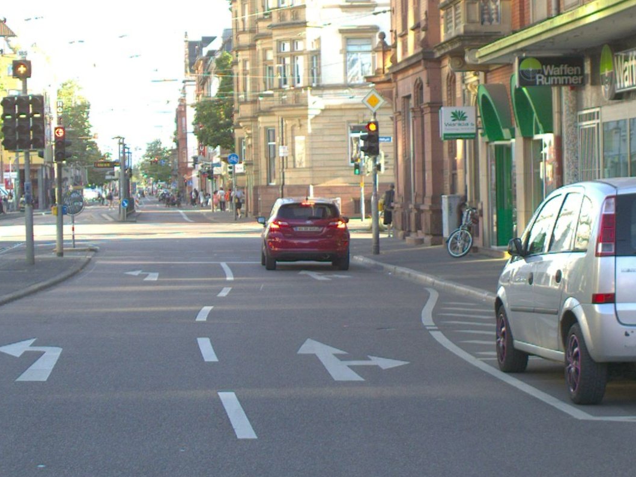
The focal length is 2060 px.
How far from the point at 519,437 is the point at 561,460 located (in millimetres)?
1130

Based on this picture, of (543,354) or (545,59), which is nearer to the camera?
(543,354)

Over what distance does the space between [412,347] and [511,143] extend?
24.5 meters

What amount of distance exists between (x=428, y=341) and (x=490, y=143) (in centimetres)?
2632

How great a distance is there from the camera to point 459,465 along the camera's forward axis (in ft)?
38.3

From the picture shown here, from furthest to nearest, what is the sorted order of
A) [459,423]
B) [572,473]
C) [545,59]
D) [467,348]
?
1. [545,59]
2. [467,348]
3. [459,423]
4. [572,473]

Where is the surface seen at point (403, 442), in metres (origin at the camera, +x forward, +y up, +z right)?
(12.64, -1.24, 0.52)

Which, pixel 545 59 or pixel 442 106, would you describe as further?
pixel 442 106

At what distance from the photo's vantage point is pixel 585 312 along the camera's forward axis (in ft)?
49.6

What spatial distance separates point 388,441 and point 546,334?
13.6ft

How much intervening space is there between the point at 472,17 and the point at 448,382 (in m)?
26.4

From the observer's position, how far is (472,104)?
44345 millimetres

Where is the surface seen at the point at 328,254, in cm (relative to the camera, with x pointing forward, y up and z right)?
(4136, -31, 21)

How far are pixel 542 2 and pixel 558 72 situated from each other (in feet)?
22.6

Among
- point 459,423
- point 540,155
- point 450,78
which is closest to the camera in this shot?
point 459,423

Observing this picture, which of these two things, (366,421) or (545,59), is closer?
(366,421)

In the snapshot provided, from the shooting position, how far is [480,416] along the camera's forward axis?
14.2 m

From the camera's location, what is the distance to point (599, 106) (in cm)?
3419

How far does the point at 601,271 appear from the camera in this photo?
586 inches

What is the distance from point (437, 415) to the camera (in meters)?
14.2

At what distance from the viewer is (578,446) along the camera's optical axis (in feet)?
41.3

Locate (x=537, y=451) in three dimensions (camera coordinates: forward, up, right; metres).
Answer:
(12.20, -1.25, 1.29)

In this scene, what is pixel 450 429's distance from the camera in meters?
13.3
